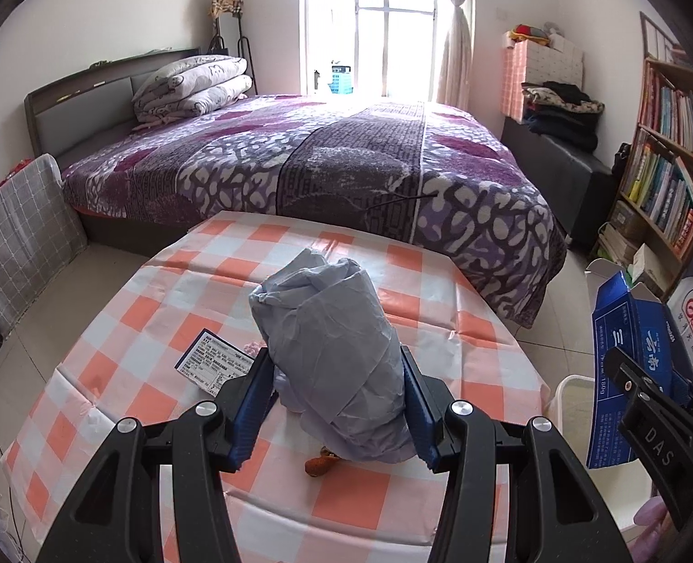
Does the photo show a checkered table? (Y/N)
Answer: Y.
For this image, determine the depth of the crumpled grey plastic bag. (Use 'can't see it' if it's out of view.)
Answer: 91 mm.
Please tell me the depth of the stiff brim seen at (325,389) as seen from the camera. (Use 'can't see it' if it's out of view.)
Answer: can't see it
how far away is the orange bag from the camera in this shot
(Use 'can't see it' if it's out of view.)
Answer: can't see it
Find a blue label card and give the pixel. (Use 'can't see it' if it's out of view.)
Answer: (214,365)
